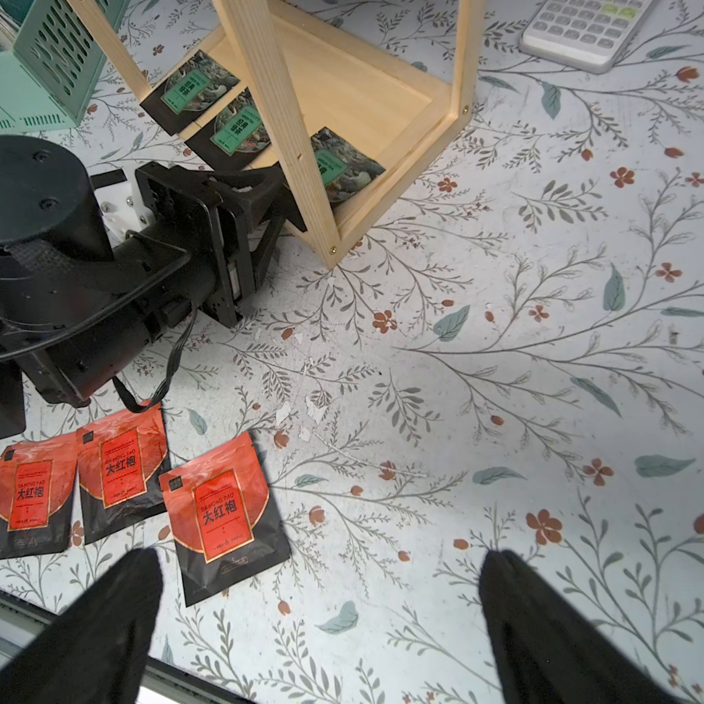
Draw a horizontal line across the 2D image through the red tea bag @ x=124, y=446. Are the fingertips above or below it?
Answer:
In the 2D image, the fingertips are below the red tea bag @ x=124, y=446.
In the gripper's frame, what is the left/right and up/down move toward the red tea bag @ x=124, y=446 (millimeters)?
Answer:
Move the gripper 166 mm to the left and 126 mm down.
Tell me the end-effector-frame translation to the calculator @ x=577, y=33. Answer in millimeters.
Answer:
The fingertips will meet the calculator @ x=577, y=33 after a gripper-frame move of 217 mm to the right, 161 mm up and 358 mm forward.
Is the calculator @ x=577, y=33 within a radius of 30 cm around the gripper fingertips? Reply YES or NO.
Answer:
NO
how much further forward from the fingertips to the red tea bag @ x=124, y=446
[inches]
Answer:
Still 7.5 in.
